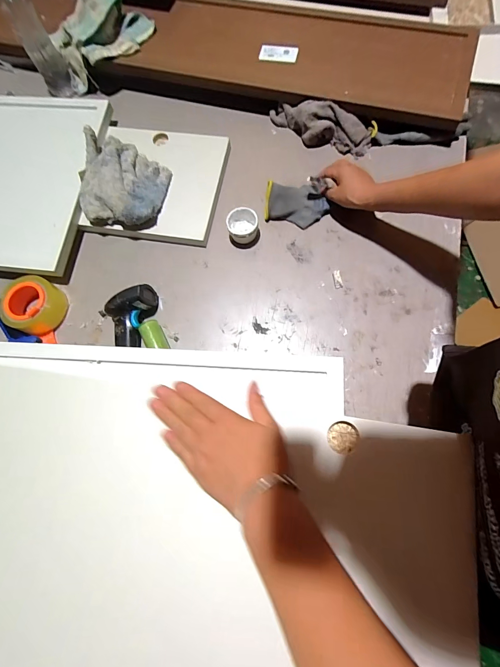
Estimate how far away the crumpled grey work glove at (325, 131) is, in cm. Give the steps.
Opposite edges: (269, 114), (370, 135)
True size ≈ 20.9 cm
Size in the image = √((370 − 269)² + (135 − 114)²) = 103 px
Focal length ≈ 320 px
Depth = focal length × true size ÷ size in the image = 320 × 20.9 ÷ 103 = 64.9 cm
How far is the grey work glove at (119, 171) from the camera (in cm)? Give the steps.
Opposite edges: (93, 129), (93, 225)
True size ≈ 18.5 cm
Size in the image = 225 − 129 = 96 px
Depth = focal length × true size ÷ size in the image = 320 × 18.5 ÷ 96 = 61.7 cm
